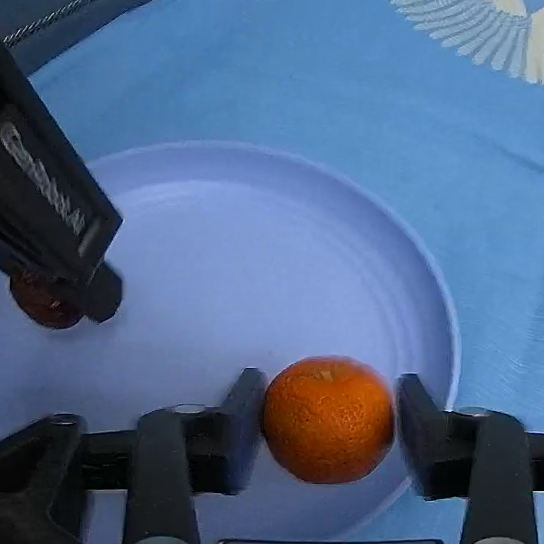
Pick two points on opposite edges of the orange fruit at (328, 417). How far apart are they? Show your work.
Physical span ≈ 2.9 cm
Endpoints: (328, 357), (328, 483)
Span in pixels = 483 − 357 = 126 px
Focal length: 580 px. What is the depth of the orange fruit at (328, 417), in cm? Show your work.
Depth = focal length × physical span ÷ span in pixels = 580 × 2.9 ÷ 126 = 13.3 cm
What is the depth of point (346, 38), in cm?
41.9
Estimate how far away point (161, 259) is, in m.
0.25
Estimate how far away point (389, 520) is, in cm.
18.3
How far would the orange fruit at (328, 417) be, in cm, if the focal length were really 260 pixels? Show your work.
Depth = focal length × physical span ÷ span in pixels = 260 × 2.9 ÷ 126 = 6.0 cm
